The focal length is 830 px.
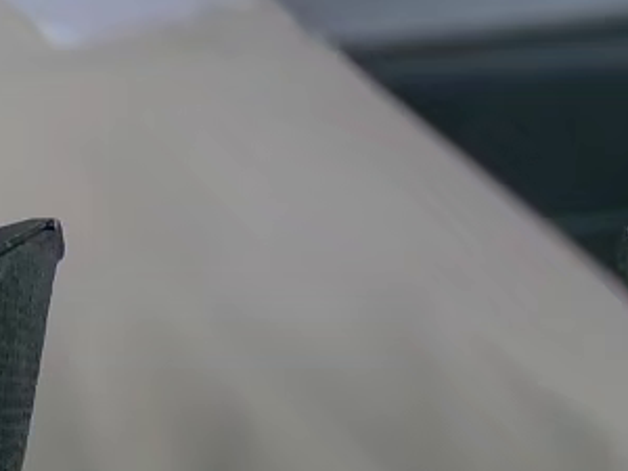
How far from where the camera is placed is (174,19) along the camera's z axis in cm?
37.6

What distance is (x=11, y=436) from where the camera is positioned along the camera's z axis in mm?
83

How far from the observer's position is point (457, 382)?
0.203 meters

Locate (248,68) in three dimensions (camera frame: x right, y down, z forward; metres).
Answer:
(-0.028, -0.071, 0.347)

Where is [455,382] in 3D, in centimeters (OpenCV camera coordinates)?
(3.4, 3.5, 20.3)

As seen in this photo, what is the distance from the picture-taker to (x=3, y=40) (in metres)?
0.337

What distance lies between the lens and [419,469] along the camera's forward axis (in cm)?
17.8

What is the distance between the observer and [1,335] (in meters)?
0.079

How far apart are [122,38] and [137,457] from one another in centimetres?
23.1

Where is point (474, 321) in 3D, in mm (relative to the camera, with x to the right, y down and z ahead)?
(42, 23, 224)

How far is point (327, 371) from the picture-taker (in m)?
0.200

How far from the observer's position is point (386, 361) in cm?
20.7

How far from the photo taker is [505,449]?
7.30 inches
